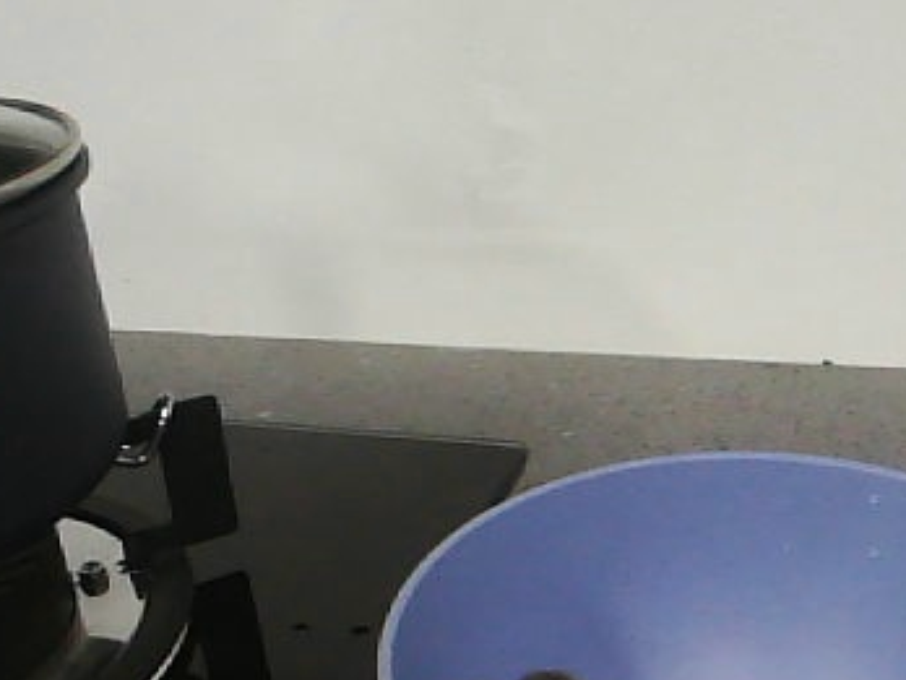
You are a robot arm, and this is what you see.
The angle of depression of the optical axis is 22 deg.
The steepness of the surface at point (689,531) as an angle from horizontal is 76 deg.
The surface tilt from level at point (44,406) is 89 deg.
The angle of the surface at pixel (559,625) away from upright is 15 deg.
